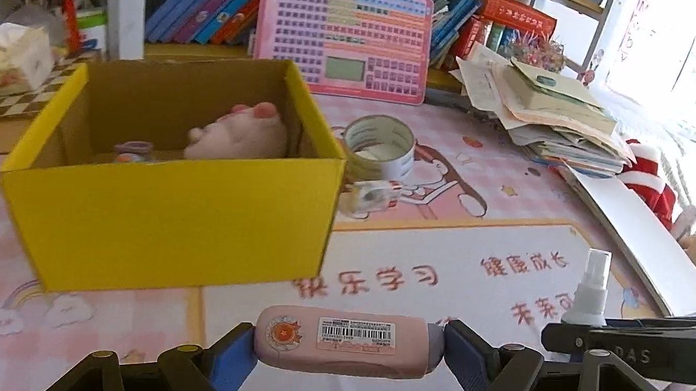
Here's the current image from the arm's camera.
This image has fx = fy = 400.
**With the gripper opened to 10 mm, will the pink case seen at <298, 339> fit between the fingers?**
No.

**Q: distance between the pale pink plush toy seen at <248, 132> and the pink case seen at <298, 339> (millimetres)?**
285 mm or so.

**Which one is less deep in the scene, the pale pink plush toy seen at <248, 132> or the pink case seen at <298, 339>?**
The pink case sits closer.

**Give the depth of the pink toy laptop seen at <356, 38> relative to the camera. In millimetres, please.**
About 630 mm.

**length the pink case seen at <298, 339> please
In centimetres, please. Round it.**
About 6 cm.

